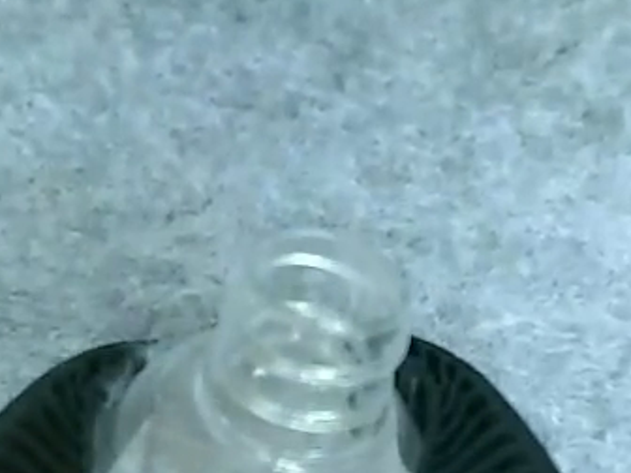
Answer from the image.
How far away does pixel (32, 415) sit from the point where this was shot? Use millimetres. Answer in a sentence. The camera is 100 mm from pixel (32, 415).
Give me the range from the camera to pixel (196, 177). Use millimetres. Tell me briefly. About 136 mm.
What's the camera depth reading for pixel (526, 368)? Use millimetres. Tell me briefly. Roughly 153 mm.
Along the viewing direction, how far away is pixel (123, 87)? Use millimetres. Tell me briefly. Approximately 128 mm.
Pixel (521, 177): less than 68 mm from camera? (Y/N) N.
Depth of pixel (534, 299) from the viewer? Use millimetres. Answer in a sentence. Pixel (534, 299) sits about 145 mm away.
In this picture, how far from the camera is pixel (106, 136)? Use millimetres. Tell me briefly. Somewhere near 133 mm.
In the actual world, pixel (106, 136) is how far from pixel (526, 368)? Use millimetres. Tell me briefly. Looks like 83 mm.
